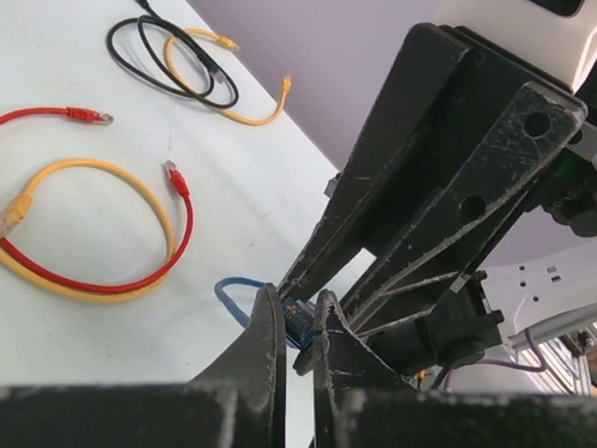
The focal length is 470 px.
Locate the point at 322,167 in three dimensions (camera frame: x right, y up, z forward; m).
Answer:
(0.036, 0.084, 0.704)

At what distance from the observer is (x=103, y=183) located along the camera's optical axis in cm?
42.4

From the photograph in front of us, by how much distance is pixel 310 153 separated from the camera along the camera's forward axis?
701 millimetres

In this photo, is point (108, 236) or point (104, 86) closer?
point (108, 236)

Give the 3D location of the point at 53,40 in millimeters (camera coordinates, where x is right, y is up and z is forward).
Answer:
(-246, 184, 479)

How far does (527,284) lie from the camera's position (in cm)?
44.6

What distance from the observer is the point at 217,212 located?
1.642 feet

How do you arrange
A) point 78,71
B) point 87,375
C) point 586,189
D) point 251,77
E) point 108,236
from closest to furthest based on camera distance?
point 586,189
point 87,375
point 108,236
point 78,71
point 251,77

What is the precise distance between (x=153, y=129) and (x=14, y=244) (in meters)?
0.206

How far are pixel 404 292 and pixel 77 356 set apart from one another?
0.816 feet

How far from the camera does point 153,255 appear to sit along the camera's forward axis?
0.418 m

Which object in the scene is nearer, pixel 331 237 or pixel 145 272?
pixel 331 237

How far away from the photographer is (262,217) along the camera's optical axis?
1.792 ft

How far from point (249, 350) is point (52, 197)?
34.8 centimetres

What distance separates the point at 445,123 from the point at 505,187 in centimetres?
3.2

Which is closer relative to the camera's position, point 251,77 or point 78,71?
point 78,71

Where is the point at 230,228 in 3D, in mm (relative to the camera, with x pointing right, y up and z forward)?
(-73, -5, 502)

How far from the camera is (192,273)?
0.434m

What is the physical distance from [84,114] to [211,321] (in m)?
0.225

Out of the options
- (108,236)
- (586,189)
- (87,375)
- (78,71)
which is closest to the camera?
(586,189)

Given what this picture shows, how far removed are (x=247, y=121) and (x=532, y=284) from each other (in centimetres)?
39.8

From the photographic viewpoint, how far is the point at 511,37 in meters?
0.161

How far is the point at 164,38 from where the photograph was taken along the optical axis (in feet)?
1.988
